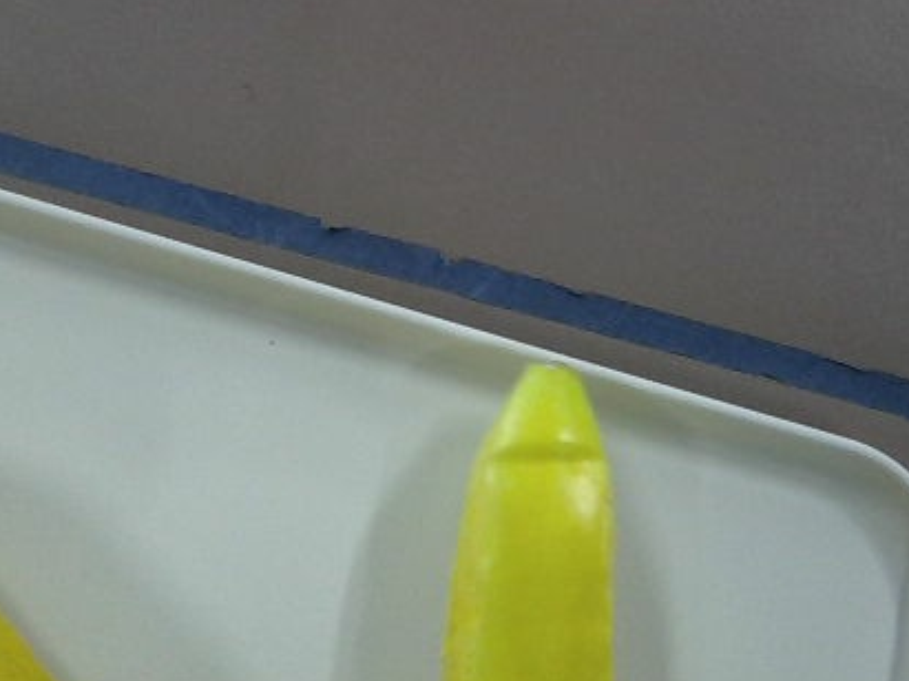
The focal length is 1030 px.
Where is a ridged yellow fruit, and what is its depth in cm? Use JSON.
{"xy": [529, 677], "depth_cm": 18.3}
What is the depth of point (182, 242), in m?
0.251
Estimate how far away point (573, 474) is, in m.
0.198
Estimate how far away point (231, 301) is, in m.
0.246
